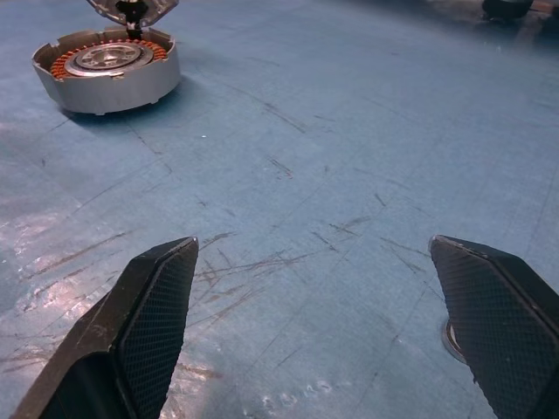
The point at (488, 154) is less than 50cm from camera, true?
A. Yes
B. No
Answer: A. Yes
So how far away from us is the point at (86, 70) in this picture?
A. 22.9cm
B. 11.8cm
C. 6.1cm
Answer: A. 22.9cm
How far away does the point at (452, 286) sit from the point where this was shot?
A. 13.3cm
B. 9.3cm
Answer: B. 9.3cm
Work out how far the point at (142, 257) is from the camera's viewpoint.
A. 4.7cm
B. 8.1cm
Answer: B. 8.1cm
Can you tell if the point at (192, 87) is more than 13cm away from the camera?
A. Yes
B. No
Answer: A. Yes
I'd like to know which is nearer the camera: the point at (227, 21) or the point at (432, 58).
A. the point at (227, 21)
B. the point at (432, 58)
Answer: B. the point at (432, 58)
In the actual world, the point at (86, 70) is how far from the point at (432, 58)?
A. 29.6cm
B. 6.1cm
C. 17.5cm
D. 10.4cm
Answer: A. 29.6cm
